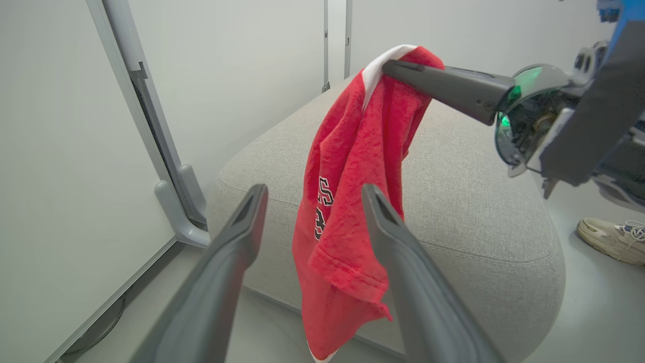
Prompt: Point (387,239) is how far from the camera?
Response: It's roughly 0.073 m from the lens.

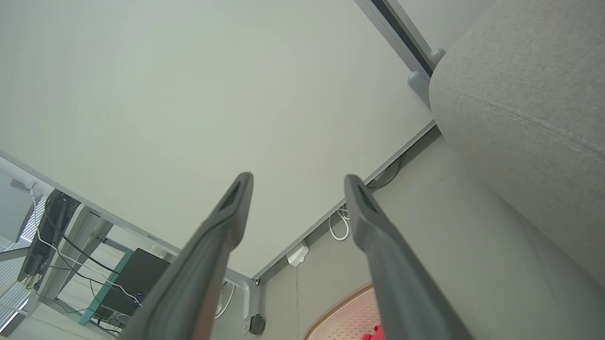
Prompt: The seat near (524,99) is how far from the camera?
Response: It's roughly 0.217 m from the lens.

